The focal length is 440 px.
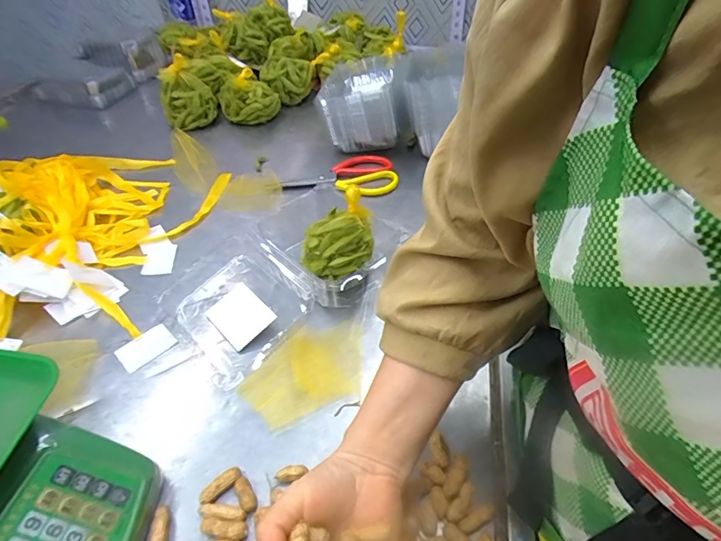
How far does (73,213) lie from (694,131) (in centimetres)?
70.1

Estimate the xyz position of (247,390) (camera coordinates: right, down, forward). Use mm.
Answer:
(-122, 130, 474)

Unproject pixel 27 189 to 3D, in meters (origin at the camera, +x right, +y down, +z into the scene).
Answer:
(-0.489, -0.119, 0.647)

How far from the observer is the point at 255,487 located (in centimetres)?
40.2

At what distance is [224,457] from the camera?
42.7 cm

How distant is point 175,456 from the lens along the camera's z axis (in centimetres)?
42.6

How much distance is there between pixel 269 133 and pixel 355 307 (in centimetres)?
51.1

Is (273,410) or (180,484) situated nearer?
(180,484)

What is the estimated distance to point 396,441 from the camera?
330mm

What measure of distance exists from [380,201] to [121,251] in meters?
0.397

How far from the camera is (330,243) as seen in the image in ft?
1.759

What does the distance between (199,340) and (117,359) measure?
0.091m

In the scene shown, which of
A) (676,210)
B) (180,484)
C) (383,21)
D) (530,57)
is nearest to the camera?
(676,210)

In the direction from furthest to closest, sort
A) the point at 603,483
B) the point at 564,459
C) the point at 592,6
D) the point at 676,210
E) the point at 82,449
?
the point at 82,449, the point at 564,459, the point at 603,483, the point at 592,6, the point at 676,210

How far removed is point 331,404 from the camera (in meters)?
0.465

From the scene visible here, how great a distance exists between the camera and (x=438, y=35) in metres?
1.161

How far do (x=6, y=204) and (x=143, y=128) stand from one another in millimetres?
463

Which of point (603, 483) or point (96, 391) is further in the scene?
point (96, 391)

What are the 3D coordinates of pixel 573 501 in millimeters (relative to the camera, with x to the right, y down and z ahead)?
(143, 156, 295)

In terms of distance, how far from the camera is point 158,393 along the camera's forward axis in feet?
1.576

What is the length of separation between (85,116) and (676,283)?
1068 mm

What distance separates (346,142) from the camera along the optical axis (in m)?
0.797

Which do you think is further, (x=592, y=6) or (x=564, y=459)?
(x=564, y=459)
